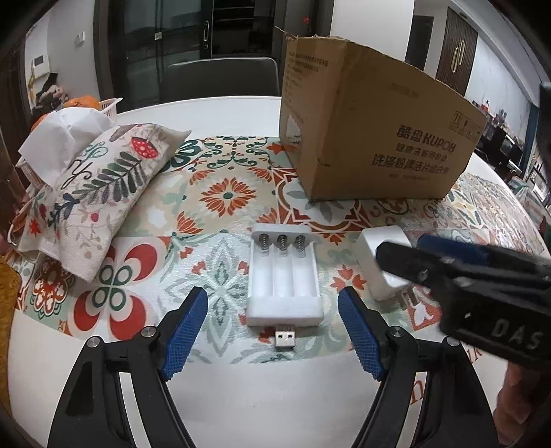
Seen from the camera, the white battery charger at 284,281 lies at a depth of 13.9 centimeters.
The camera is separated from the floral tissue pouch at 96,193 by 12.5 centimeters.
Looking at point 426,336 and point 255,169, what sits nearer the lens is point 426,336.
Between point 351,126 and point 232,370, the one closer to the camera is point 232,370.
